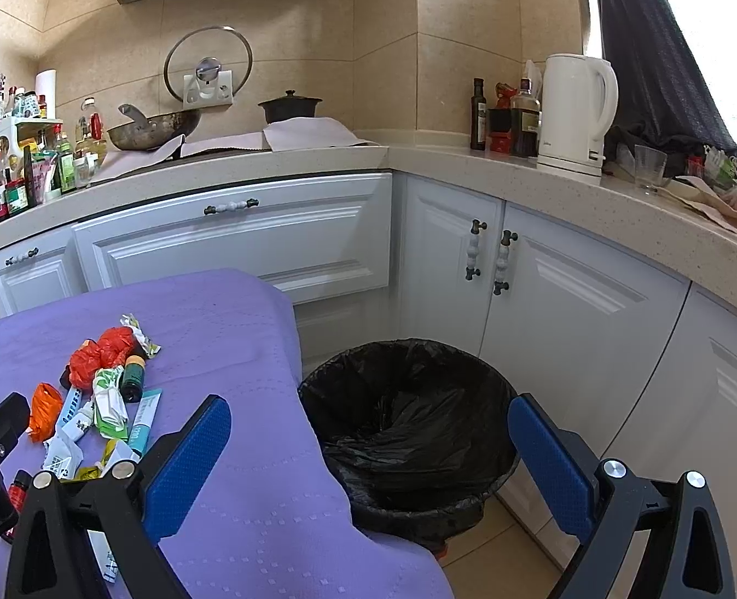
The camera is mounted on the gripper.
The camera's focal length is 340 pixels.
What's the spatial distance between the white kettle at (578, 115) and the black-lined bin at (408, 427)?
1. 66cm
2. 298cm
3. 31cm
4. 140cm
1.
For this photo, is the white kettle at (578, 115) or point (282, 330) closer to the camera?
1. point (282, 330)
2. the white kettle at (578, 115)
1.
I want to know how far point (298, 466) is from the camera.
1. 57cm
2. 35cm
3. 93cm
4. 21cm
4.
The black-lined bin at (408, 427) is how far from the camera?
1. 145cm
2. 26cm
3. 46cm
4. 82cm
3.
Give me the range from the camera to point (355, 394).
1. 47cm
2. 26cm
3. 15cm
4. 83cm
1.
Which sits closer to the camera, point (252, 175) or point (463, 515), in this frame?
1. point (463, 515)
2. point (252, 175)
1.
